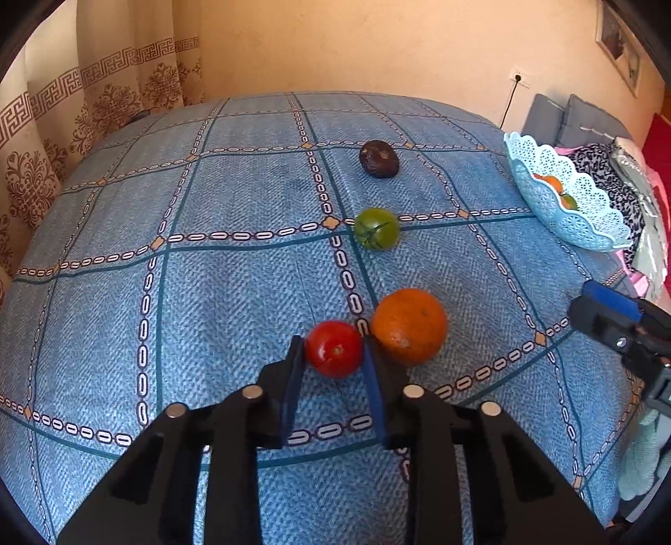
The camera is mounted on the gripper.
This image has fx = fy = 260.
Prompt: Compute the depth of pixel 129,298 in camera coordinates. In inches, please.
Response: The depth is 5.1 in.

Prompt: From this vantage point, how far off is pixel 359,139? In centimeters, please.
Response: Looks like 27.4 cm.

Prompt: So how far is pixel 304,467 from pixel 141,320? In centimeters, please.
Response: It's about 12.1 cm.

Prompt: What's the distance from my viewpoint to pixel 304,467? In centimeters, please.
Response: Estimated at 9.5 cm.

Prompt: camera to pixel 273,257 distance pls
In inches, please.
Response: 6.4 in or so.

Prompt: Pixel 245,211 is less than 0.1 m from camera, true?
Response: no

